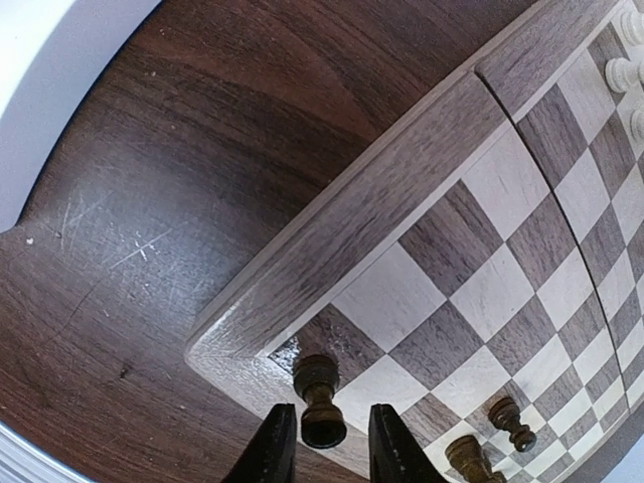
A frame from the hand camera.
Can you tell me which is farther away, the spot at (x=39, y=154) or the spot at (x=178, y=403)? Of the two, the spot at (x=39, y=154) and the spot at (x=178, y=403), the farther is the spot at (x=178, y=403).
Please report the distance between the lens and the spot at (x=564, y=235). In camera coordinates, the spot at (x=564, y=235) has a depth of 11.6cm.
With the spot at (x=332, y=444) as zero, what's the depth of the spot at (x=304, y=20)? With the spot at (x=332, y=444) set to zero depth, the spot at (x=304, y=20) sits at 2.1cm.
Please tell me the depth of the spot at (x=387, y=243) as seen from the camera. The distance from the camera to the spot at (x=387, y=243) is 10.7cm.
Tell me if the spot at (x=277, y=190) is nearer to the camera than 8.6cm. nope
